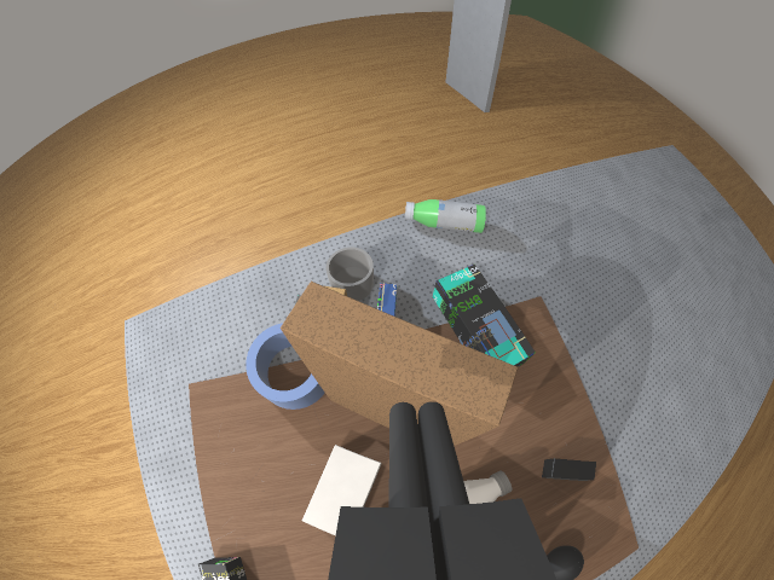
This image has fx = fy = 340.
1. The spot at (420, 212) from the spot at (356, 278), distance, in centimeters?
15.0 centimeters.
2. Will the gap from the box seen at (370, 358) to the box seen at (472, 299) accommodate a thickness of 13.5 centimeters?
No.
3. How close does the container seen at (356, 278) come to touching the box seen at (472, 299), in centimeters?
8.7 centimeters.
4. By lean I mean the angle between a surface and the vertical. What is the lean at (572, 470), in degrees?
90°.
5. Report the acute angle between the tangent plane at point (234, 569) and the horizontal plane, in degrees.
89°.
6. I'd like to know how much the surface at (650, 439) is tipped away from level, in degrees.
0°.
